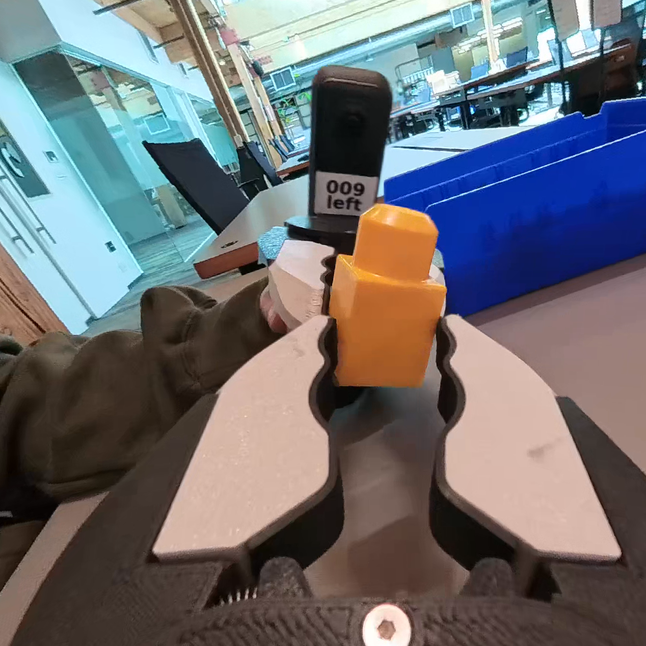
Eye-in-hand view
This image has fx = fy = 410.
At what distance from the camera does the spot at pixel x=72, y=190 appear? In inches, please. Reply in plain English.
The camera is separated from the spot at pixel x=72, y=190 by 199.0 inches.
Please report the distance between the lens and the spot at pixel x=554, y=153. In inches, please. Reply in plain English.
The z-distance from the camera to the spot at pixel x=554, y=153 is 18.3 inches.
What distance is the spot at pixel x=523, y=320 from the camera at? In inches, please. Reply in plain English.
In this image, the depth of the spot at pixel x=523, y=320 is roughly 12.0 inches.
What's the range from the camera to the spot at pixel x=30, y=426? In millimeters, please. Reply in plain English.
Measured from the camera, the spot at pixel x=30, y=426 is 331 millimeters away.
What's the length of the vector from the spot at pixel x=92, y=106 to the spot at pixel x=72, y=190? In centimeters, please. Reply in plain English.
The vector from the spot at pixel x=92, y=106 to the spot at pixel x=72, y=190 has a length of 96.5 centimeters.
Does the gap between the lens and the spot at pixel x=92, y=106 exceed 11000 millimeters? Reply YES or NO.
NO.
